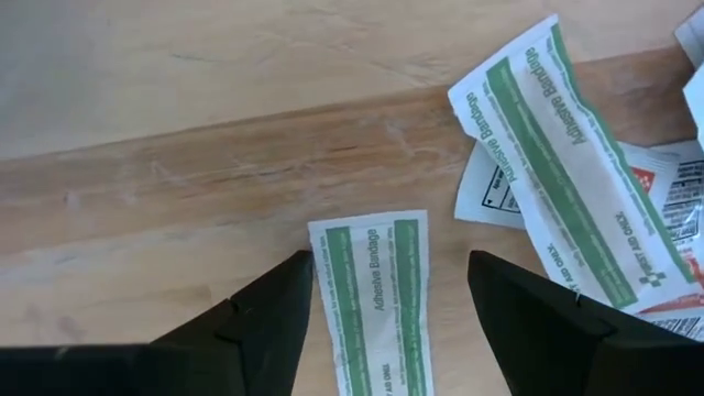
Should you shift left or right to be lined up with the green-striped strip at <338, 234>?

I'd say left.

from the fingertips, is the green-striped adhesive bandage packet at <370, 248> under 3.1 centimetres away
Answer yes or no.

Yes

